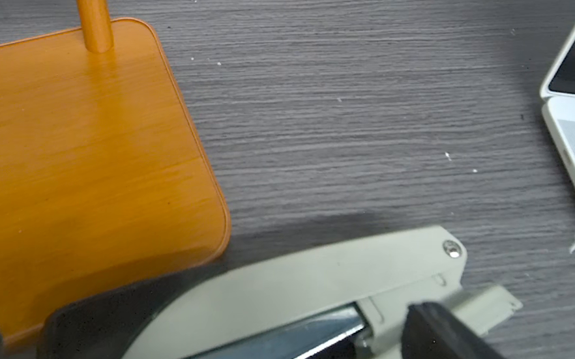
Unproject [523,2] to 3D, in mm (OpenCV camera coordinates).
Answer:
(152, -111, 311)

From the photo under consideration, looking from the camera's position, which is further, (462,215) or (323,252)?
(462,215)

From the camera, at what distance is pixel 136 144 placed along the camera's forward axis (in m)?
0.184

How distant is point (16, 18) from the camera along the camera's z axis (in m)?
0.215

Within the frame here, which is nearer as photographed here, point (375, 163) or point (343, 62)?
point (375, 163)

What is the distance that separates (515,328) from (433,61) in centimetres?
13.1

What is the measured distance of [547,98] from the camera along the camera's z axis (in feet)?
0.844

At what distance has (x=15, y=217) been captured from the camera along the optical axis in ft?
0.515

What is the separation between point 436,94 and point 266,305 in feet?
0.510

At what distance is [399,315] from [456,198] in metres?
0.079

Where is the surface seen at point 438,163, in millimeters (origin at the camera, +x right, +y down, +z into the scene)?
(68, -10, 230)

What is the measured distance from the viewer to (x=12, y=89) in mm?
182

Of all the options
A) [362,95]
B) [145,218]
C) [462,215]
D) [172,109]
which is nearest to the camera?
[145,218]

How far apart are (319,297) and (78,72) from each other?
14.2 cm

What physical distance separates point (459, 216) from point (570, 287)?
0.142ft

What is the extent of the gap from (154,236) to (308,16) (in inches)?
6.43

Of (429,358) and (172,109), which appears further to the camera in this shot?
(172,109)

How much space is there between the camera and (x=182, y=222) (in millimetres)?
173

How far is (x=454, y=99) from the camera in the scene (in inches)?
9.98

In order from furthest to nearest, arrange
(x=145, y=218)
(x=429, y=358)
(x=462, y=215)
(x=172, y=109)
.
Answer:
(x=462, y=215) → (x=172, y=109) → (x=145, y=218) → (x=429, y=358)

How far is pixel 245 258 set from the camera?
0.185 meters

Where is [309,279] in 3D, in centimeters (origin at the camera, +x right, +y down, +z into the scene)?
(0.6, 3.0, 16.0)

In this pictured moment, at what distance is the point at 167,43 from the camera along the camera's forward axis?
0.230m
